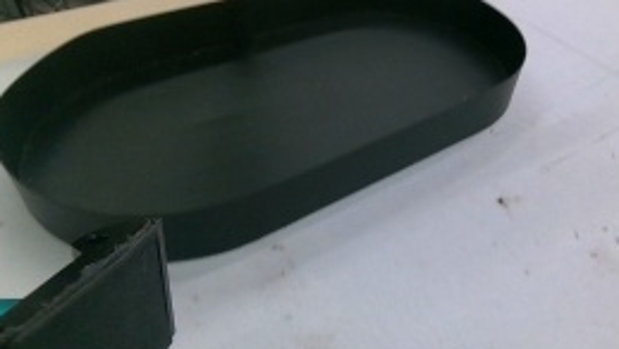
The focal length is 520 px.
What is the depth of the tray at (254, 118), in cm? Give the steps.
Physical size ≈ 29.1 cm
Edges: (12, 177), (525, 48)
Apparent size = √((525 − 12)² + (177 − 48)²) = 529 px
Depth = focal length × physical size / apparent size = 520 × 29.1 / 529 = 28.6 cm
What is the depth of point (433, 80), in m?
0.335
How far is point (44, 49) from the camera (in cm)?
33.7
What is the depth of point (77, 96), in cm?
27.9
